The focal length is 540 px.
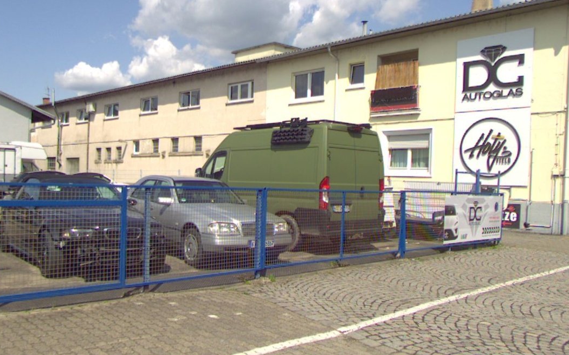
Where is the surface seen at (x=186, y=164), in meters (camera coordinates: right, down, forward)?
(-5.79, -0.75, 31.01)

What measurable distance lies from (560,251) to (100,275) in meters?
10.4

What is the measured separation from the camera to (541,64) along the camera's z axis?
62.3ft

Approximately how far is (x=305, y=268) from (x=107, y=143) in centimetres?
3114

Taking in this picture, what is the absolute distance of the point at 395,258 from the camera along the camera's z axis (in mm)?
10457

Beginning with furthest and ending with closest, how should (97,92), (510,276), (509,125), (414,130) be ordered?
(97,92) → (414,130) → (509,125) → (510,276)

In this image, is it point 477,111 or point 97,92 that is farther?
point 97,92

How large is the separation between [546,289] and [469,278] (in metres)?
1.00

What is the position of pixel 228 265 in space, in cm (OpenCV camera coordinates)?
(-94, 139, 878)

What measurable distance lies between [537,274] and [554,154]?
1035cm

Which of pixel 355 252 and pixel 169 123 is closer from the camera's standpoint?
pixel 355 252

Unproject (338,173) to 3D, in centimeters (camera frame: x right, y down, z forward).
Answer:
(99, -8, 1058)

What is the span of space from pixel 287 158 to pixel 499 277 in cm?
429

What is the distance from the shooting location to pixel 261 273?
319 inches

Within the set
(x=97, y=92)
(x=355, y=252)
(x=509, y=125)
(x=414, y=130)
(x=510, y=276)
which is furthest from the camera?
(x=97, y=92)

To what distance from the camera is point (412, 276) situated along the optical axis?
27.9 feet

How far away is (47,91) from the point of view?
180 feet

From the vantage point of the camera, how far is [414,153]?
72.5 feet

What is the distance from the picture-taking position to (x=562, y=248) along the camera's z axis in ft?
45.1

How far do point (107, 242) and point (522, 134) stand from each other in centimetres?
1603

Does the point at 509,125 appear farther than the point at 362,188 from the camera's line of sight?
Yes

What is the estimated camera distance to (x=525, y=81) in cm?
1933

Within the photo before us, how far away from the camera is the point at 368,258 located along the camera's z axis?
33.6 ft
